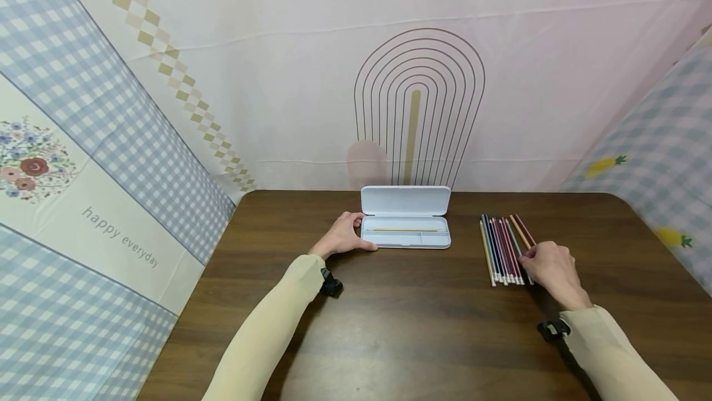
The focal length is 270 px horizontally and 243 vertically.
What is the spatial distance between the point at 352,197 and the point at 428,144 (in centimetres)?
26.5

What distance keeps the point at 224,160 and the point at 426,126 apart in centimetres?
47.5

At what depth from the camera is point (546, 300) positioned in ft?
1.623

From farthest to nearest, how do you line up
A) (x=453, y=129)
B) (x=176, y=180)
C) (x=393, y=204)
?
(x=393, y=204), (x=453, y=129), (x=176, y=180)

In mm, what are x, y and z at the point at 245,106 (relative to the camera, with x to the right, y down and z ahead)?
(-222, -215, 544)

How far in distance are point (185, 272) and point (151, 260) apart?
0.104 m

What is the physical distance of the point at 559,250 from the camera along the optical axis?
46.8cm

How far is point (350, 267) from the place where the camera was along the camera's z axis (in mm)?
581

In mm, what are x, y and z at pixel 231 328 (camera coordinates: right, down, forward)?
(-234, 270, 507)

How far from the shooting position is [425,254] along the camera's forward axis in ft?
1.920

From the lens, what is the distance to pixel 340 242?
548 millimetres

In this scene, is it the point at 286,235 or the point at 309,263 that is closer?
the point at 309,263

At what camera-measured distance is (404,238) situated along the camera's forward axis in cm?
61.0

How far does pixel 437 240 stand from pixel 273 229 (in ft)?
1.305

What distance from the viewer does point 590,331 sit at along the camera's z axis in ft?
1.222

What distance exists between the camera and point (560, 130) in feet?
1.788

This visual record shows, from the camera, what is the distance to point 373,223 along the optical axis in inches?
25.48

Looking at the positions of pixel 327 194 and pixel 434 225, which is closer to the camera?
pixel 434 225

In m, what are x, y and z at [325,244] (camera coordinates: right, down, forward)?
(-0.058, 0.097, 0.537)

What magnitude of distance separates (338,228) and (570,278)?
1.364 ft

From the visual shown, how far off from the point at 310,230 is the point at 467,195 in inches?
17.45

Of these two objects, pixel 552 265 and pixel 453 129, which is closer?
pixel 552 265

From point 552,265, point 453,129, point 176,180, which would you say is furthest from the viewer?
point 453,129
